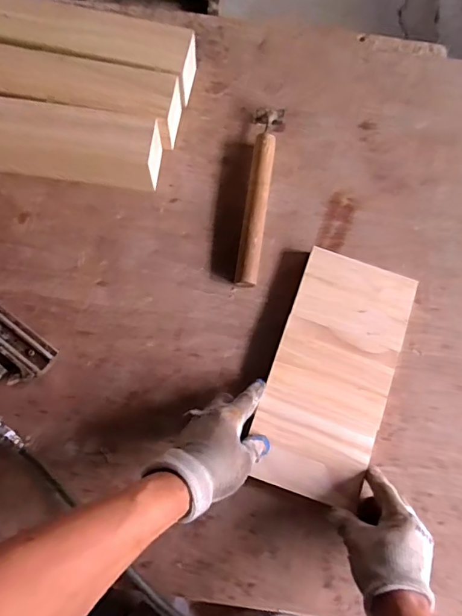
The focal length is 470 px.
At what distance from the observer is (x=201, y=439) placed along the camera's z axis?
0.518m

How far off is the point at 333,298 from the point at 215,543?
0.347 m

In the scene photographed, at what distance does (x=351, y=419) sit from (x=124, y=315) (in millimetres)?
331

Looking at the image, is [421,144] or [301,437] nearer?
[301,437]

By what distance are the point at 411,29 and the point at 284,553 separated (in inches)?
80.84

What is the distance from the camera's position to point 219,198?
0.701 meters

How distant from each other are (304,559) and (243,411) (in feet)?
0.692

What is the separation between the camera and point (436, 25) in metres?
1.882

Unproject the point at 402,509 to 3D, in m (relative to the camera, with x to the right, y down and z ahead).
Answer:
(0.187, 0.219, 0.513)

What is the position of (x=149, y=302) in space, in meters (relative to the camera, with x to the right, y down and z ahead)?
(-0.113, -0.007, 0.652)

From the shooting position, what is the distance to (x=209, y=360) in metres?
0.635

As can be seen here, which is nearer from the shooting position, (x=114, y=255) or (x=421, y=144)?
(x=114, y=255)

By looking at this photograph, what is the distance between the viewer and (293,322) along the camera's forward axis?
63.2 cm

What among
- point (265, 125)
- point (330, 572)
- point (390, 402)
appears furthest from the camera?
point (265, 125)

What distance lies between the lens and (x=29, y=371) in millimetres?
599

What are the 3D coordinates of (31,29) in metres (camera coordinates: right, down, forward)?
(-0.304, -0.424, 0.719)

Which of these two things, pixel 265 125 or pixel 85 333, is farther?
pixel 265 125

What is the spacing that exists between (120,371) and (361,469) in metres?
0.332

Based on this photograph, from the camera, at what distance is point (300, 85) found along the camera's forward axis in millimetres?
746

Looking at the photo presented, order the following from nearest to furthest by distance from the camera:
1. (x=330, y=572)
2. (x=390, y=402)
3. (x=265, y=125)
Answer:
(x=330, y=572) < (x=390, y=402) < (x=265, y=125)

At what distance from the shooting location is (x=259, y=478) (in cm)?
57.9

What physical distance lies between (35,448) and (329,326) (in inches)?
16.26

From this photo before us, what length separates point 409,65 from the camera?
2.536 ft
